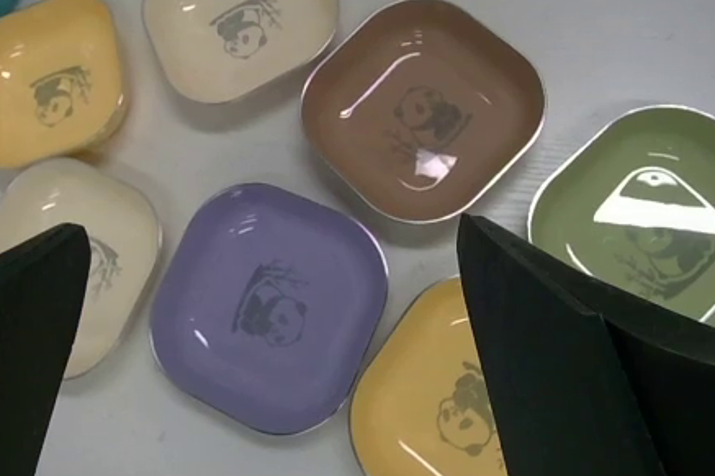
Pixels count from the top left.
Want the yellow plate seen at (46, 94) farther from the image centre? Push it from which side, right or left?
A: left B: right
B
If the yellow plate seen at (46, 94) were dragged vertically to the bottom of the photo, would the bottom-right quarter contain it?
A: no B: yes
A
